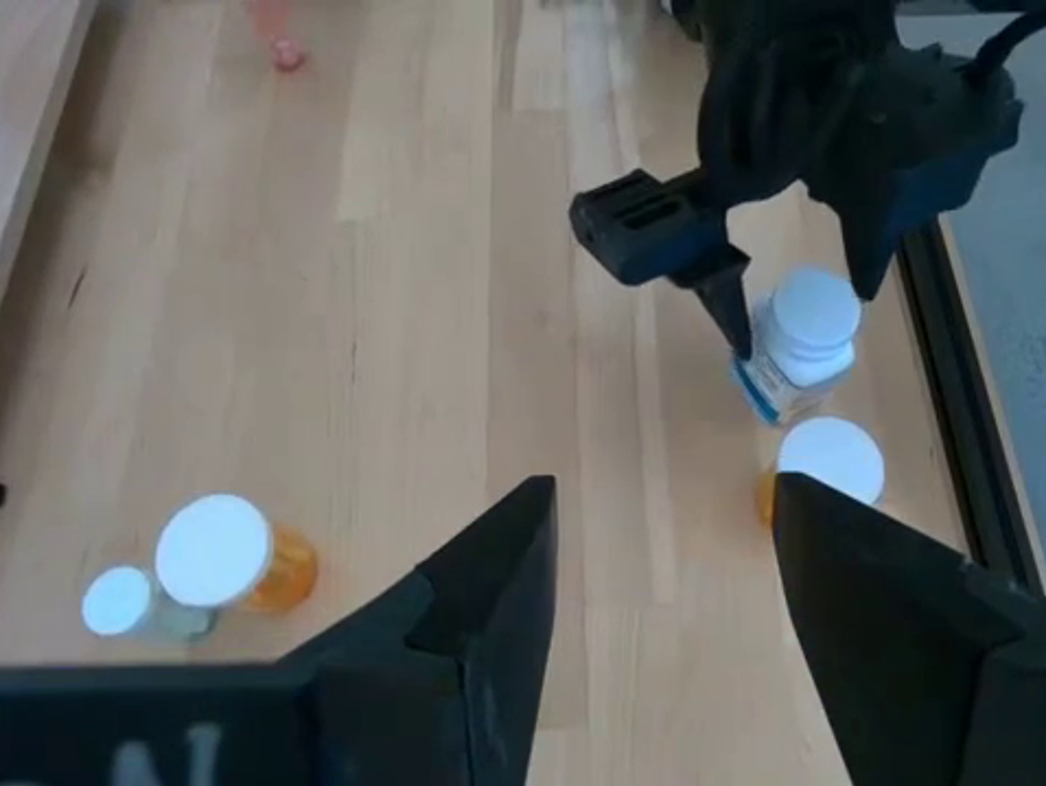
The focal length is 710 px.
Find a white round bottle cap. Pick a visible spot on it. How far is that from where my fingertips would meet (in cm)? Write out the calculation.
Where the fingertips would meet: at (672, 510), depth ≈ 10.9 cm
White round bottle cap: at (215, 555), depth ≈ 28.6 cm
Forward = object depth - fingertip depth = 28.6 - 10.9 = 17.7 cm
Right of the fingertips ≈ -16.8 cm
Down from the fingertips ≈ 4.9 cm
Total distance = √(forward² + right² + down²) = √(17.7² + (-16.8)² + 4.9²) = 24.9 cm
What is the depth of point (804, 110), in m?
0.25
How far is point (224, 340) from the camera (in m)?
0.40
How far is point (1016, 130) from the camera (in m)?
0.23
